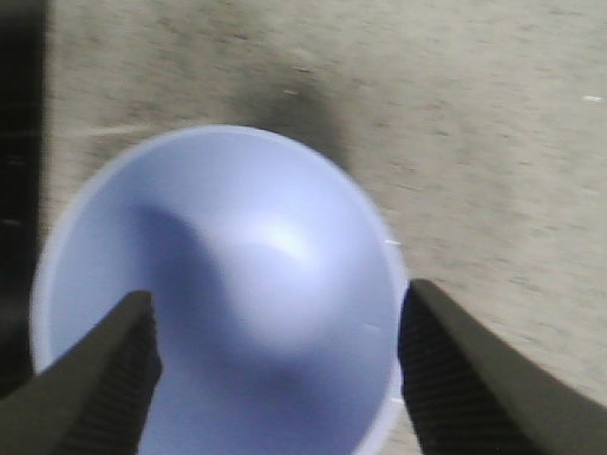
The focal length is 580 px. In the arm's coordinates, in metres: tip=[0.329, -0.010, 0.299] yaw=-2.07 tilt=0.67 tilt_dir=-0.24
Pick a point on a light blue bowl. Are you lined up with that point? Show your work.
Light blue bowl: at (265, 254)
Where the gripper would land, going straight down: (348, 331)
Gap right in the image ≈ -0.042 m
Gap up in the image ≈ 0.039 m
Image right, in the arm's axes = (cos(yaw), sin(yaw)) = (cos(-2.07), sin(-2.07)) = (-0.479, -0.878)
Image up, in the arm's axes = (-sin(yaw), cos(yaw)) = (0.878, -0.479)
Move = gap right · image right + gap up · image up = -0.042 · (-0.479, -0.878) + 0.039 · (0.878, -0.479) = (0.054, 0.018) m
Goal = tip + move = (0.329, -0.010) + (0.054, 0.018) = (0.383, 0.008) m
Length of the move = √(0.054² + 0.018²) = 0.057 m
Lined up (within 0.02 m)? 0.057 ≥ 0.02, so no
